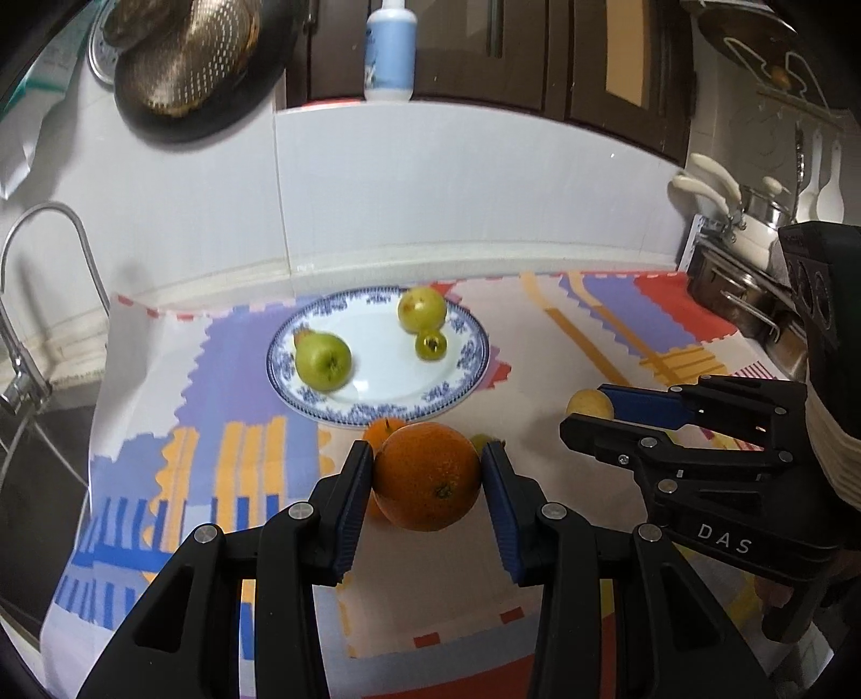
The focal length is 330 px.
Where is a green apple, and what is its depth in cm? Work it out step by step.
Position in the image: (323, 361)
Endpoints: (322, 332), (324, 394)
Size in pixels = sqrt((324 - 322)**2 + (394 - 332)**2) = 62 px
Real size ~ 5.2 cm
Distance = focal length * real size / size in pixels = 330 * 5.2 / 62 = 27.7 cm
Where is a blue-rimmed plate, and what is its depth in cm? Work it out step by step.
Position in the image: (468, 370)
Endpoints: (266, 369), (488, 343)
Size in pixels = sqrt((488 - 266)**2 + (369 - 343)**2) = 224 px
Real size ~ 21.6 cm
Distance = focal length * real size / size in pixels = 330 * 21.6 / 224 = 31.8 cm
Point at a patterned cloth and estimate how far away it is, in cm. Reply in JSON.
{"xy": [618, 322], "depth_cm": 39.8}
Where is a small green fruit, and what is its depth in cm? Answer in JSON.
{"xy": [431, 344], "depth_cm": 30.2}
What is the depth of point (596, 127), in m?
0.389
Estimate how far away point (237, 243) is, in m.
0.335
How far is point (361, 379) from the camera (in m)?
0.292
